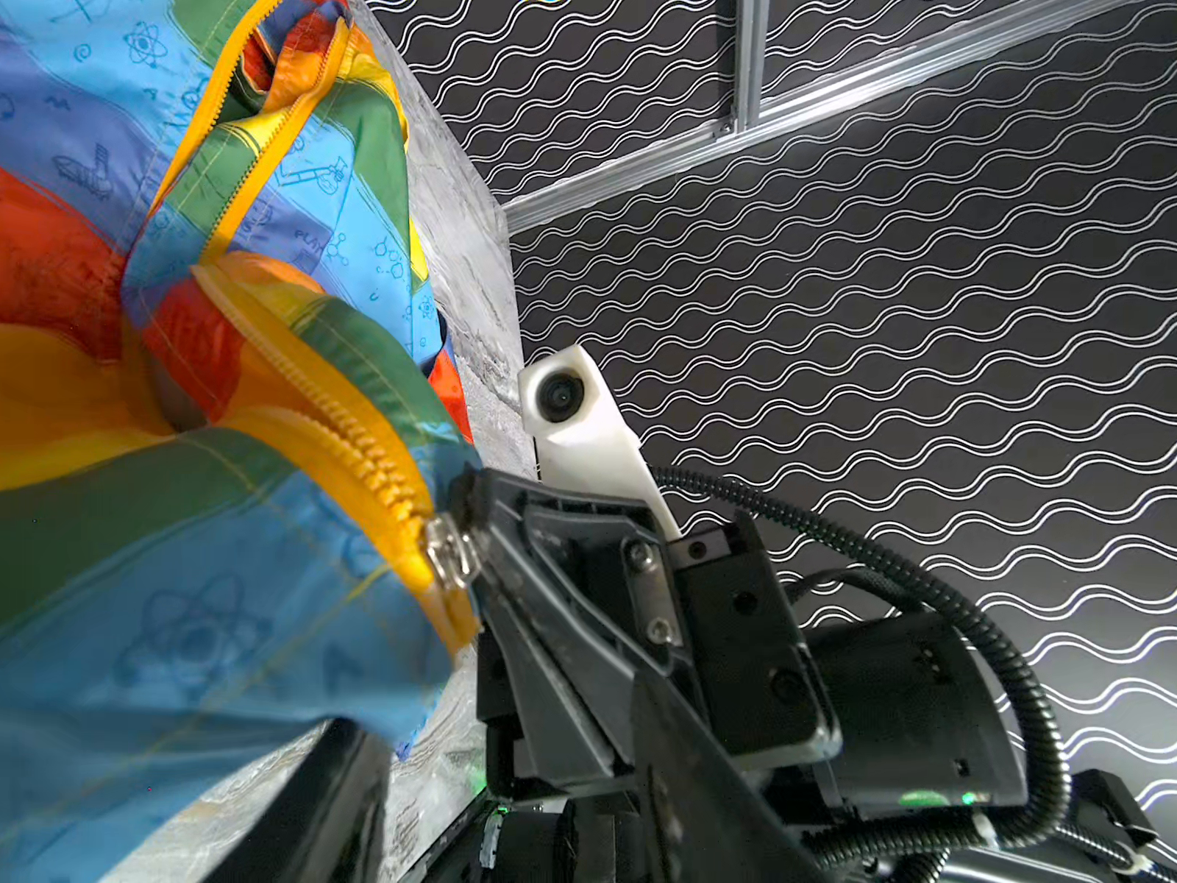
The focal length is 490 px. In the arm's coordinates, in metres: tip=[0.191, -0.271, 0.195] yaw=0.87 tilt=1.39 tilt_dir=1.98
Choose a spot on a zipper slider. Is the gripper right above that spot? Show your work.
Zipper slider: pixel (449, 552)
Spot straight below the gripper: (431, 706)
Gap right in the image ≈ -0.013 m (as if seen from straight overhead; perspective puts the point's pixel right of the landing spot)
Gap up in the image ≈ 0.025 m
Image right, in the arm's axes = (cos(yaw), sin(yaw)) = (cos(0.87), sin(0.87)) = (0.645, 0.764)
Image up, in the arm's axes = (-sin(yaw), cos(yaw)) = (-0.764, 0.645)
Move = gap right × image right + gap up × image up = -0.013 × (0.645, 0.764) + 0.025 × (-0.764, 0.645) = (-0.027, 0.006) m
Goal = tip + move = (0.191, -0.271) + (-0.027, 0.006) = (0.164, -0.265) m
Distance to move = √((-0.027)² + 0.006²) = 0.028 m
Lined up (within 0.02 m)? 0.028 ≥ 0.02, so no
